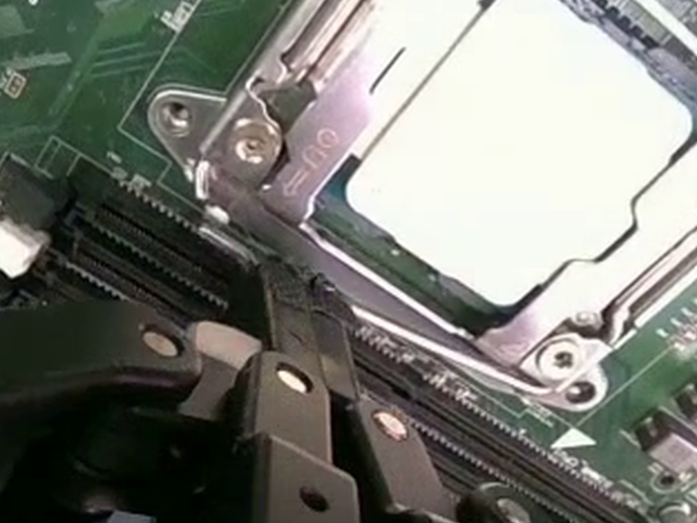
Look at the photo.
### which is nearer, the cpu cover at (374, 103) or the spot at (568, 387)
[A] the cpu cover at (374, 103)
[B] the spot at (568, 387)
A

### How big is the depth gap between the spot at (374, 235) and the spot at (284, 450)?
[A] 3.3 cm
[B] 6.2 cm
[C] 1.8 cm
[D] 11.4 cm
B

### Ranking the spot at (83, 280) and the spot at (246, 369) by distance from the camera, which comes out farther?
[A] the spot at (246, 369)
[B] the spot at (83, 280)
B

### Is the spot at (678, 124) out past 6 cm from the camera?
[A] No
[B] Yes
B

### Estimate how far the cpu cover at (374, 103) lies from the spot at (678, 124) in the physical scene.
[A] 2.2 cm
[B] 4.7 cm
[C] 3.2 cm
B

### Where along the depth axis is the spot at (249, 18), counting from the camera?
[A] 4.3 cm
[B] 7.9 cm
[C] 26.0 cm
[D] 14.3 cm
D

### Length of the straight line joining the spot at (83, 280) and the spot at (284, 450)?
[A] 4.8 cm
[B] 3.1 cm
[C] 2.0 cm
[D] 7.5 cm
D

